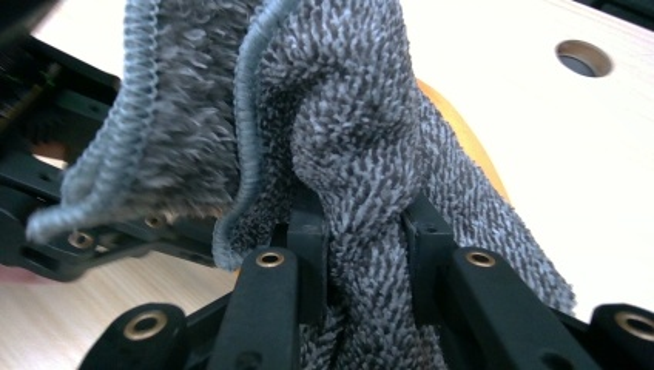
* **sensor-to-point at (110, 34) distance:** 28.8 cm
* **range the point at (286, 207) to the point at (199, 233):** 5.8 cm
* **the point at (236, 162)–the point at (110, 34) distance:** 28.4 cm
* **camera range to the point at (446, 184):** 10.7 cm
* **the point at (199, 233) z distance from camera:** 13.6 cm
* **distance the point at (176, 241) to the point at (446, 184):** 10.5 cm
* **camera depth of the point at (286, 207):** 9.6 cm
